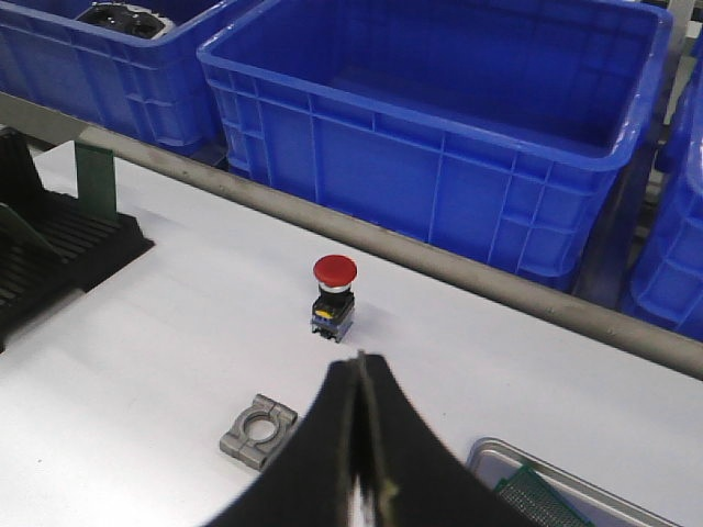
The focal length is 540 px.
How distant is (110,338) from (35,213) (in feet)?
0.63

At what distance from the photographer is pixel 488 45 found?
71.7 cm

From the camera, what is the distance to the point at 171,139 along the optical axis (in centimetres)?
68.2

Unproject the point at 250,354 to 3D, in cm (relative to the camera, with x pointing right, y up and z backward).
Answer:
(-8.8, -9.3, -48.9)

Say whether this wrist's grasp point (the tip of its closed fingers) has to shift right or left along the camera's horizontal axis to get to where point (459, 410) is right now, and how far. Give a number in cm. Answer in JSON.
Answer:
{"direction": "right", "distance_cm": 9.0}

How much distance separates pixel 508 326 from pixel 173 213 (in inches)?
15.81

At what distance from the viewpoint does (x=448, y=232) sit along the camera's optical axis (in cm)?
55.3

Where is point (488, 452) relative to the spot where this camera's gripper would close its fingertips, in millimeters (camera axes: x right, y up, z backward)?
(105, -124, -304)

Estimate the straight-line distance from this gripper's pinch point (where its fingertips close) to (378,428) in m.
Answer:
0.03

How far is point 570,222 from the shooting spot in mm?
477

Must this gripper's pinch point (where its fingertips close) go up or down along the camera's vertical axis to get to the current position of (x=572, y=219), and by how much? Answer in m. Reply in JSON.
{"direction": "up", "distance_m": 0.060}

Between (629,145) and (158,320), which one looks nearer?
(629,145)

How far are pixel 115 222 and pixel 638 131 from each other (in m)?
0.50

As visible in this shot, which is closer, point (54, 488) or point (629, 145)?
point (54, 488)

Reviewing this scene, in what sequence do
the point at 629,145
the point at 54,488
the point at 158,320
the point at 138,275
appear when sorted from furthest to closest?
the point at 138,275 → the point at 158,320 → the point at 629,145 → the point at 54,488

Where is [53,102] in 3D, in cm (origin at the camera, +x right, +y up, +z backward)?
(-40.7, 20.5, -75.5)

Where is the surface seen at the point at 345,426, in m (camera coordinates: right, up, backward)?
(0.000, -0.028, -0.085)

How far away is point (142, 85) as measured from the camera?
632 millimetres

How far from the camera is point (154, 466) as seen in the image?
1.325 ft

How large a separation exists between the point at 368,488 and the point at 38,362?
469 millimetres

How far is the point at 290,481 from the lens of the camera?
0.233 ft

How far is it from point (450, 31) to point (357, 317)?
0.43 metres

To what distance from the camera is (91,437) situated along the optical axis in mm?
419

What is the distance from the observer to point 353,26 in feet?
2.57

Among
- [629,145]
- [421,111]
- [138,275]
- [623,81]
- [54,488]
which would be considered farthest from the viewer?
[421,111]

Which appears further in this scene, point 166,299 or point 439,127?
point 166,299

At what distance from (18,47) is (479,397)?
70.4 cm
